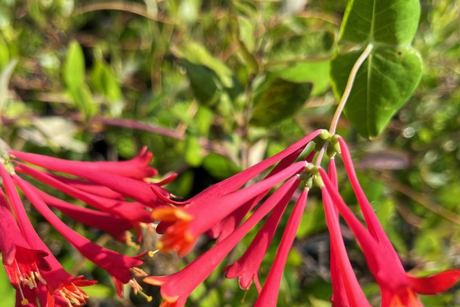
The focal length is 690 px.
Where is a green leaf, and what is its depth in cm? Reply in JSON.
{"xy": [376, 85], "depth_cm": 16.2}
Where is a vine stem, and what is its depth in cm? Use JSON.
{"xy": [345, 95], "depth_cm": 14.9}
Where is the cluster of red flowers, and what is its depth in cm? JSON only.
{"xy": [102, 211], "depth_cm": 17.4}
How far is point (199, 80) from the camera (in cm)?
19.3
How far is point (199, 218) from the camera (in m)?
0.132
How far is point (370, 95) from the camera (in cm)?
16.3
